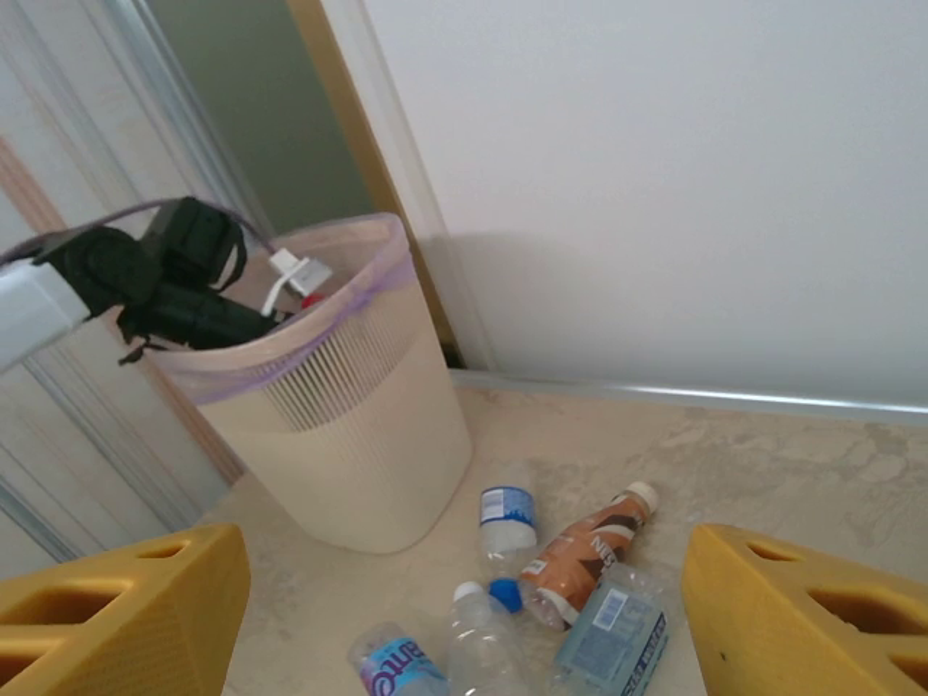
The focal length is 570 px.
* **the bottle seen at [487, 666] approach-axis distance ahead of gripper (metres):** 0.219
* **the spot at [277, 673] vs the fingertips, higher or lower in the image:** lower
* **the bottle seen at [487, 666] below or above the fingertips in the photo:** below
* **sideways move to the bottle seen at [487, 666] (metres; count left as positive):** -0.018
